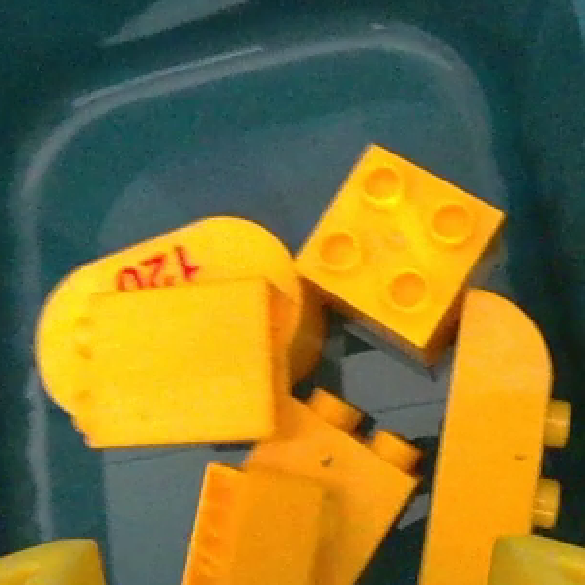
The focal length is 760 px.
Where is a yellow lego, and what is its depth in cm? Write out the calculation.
Position in the image: (398, 242)
Opposite edges: (360, 319), (436, 176)
Span in pixels = √((436 - 360)² + (319 - 176)²) = 162 px
Real span ≈ 3.3 cm
Distance from the camera = focal length · real span / span in pixels = 760 · 3.3 / 162 = 15.5 cm
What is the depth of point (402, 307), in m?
0.15
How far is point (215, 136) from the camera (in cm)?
20.9
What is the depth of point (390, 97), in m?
0.20
